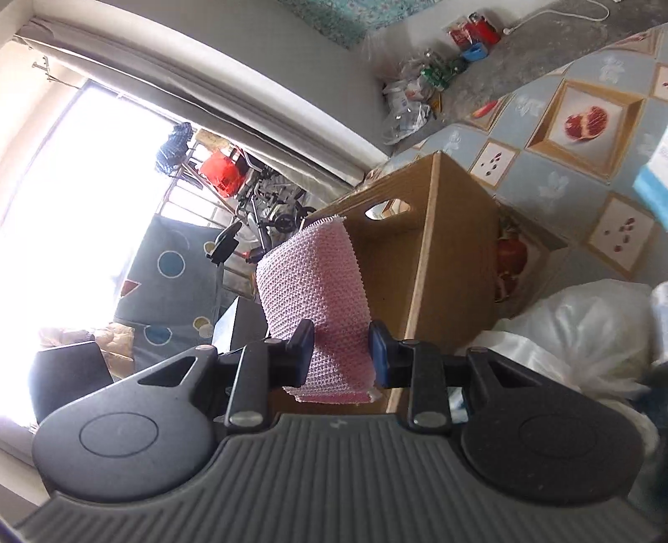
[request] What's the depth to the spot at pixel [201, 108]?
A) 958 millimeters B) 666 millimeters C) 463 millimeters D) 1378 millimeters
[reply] D
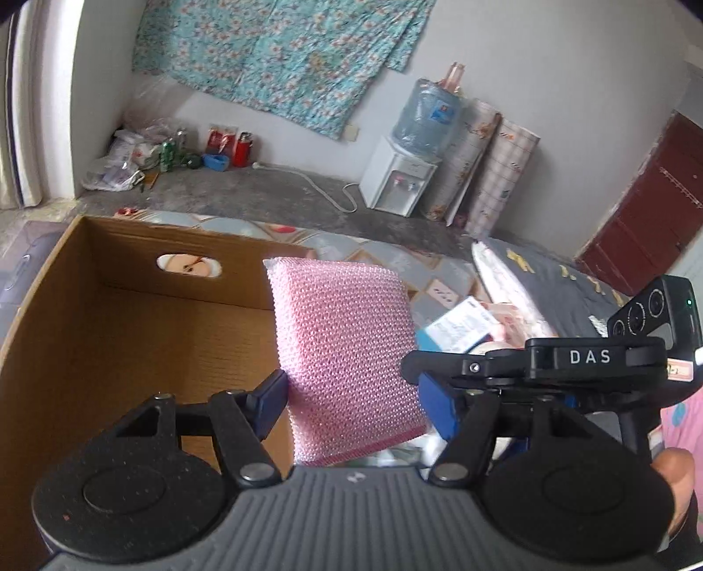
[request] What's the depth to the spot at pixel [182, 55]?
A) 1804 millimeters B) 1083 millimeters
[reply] B
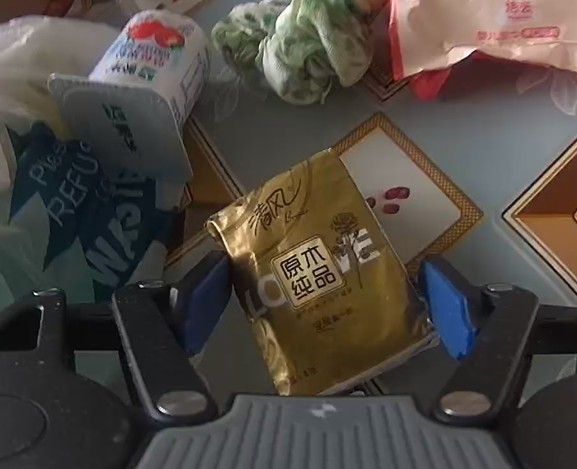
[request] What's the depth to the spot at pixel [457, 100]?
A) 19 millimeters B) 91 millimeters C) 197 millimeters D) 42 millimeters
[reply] C
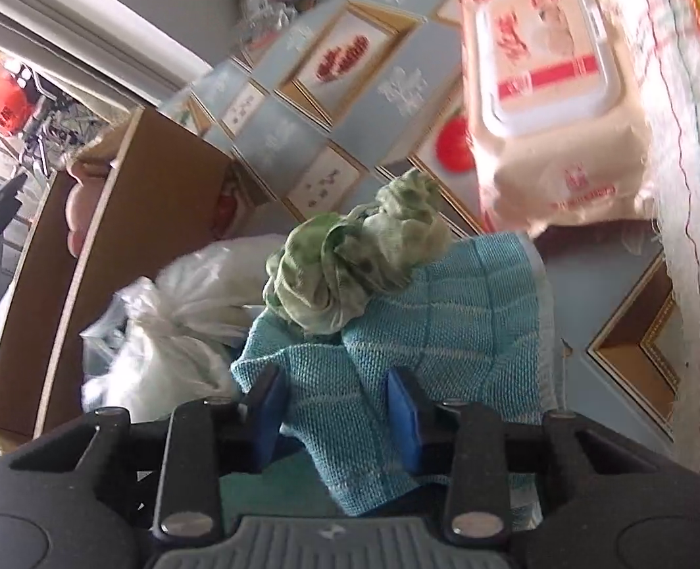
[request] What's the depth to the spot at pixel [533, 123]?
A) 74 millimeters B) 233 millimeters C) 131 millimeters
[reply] B
